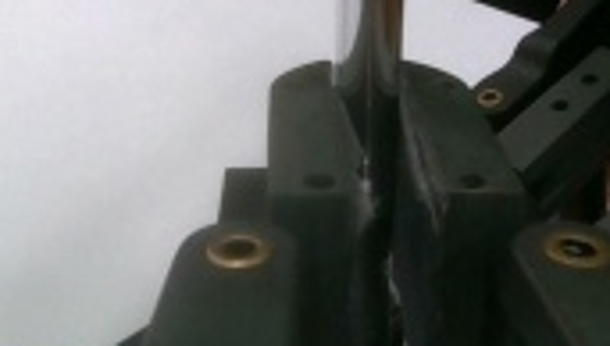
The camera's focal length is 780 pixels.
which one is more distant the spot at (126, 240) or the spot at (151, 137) The spot at (151, 137)
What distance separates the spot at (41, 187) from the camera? 30.1 centimetres
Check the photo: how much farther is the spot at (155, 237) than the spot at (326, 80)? 19.5 centimetres
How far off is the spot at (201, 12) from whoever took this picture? 42.4 centimetres
